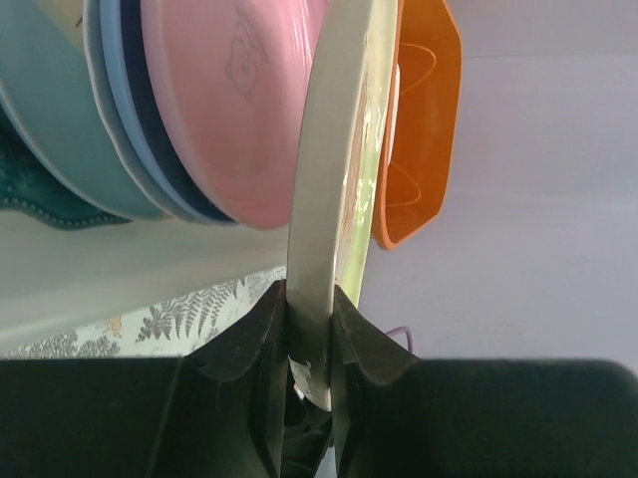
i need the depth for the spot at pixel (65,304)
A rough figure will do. Approx. 15 centimetres.
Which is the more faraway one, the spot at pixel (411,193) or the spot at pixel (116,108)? The spot at pixel (411,193).
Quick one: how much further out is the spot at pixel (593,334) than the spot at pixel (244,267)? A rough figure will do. Approx. 41 centimetres.
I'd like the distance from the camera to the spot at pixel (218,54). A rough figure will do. Approx. 21 centimetres.
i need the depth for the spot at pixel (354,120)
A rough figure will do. Approx. 10 centimetres.
